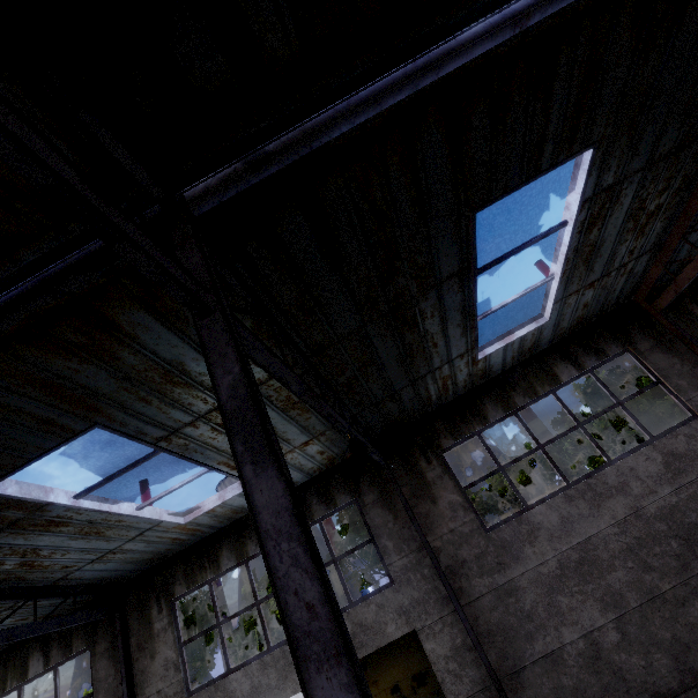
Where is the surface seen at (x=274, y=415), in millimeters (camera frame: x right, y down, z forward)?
(-1414, 1261, 7003)

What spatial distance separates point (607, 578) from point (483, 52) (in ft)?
31.5

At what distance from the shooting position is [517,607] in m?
7.91

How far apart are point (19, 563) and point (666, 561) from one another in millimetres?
12933

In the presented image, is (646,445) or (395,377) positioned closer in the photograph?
(395,377)

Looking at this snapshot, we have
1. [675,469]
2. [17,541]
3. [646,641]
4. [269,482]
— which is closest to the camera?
[269,482]

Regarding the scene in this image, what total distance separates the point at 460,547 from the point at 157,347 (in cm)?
785

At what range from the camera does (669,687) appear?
6883 millimetres

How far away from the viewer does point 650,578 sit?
7564 mm

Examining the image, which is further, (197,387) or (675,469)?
(675,469)

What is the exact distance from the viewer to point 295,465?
9071mm

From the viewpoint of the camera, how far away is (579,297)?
855cm

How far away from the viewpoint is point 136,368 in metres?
4.80

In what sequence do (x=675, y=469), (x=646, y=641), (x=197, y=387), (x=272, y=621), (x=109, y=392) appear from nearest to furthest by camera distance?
(x=109, y=392)
(x=197, y=387)
(x=646, y=641)
(x=675, y=469)
(x=272, y=621)

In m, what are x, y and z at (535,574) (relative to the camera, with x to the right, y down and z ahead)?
(4.03, 4.89, 8.05)

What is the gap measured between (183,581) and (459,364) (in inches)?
360

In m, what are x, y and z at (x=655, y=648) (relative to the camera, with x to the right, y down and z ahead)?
(5.87, 5.74, 7.13)

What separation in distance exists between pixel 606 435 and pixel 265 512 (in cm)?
3140

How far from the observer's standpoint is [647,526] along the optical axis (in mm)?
7912

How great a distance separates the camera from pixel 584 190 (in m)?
5.71

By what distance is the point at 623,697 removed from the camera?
698 cm

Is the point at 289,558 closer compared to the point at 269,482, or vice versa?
the point at 289,558

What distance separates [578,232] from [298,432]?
6.58 m
